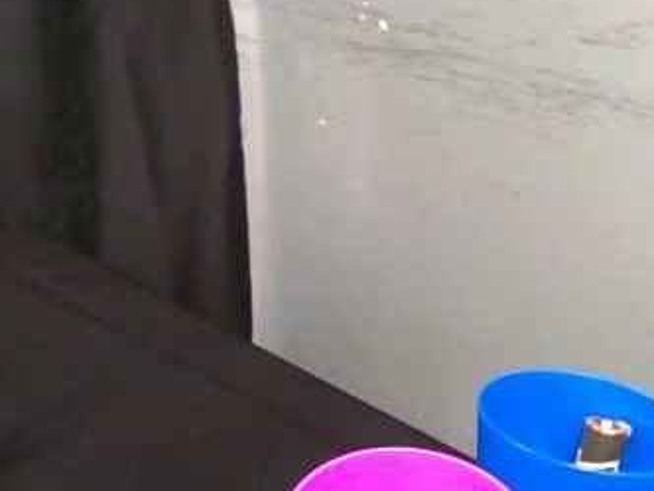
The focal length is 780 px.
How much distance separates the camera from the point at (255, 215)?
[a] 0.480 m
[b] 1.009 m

[b]

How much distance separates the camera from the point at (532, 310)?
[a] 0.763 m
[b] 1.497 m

[a]

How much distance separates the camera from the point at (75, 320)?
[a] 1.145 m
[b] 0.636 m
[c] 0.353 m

[b]

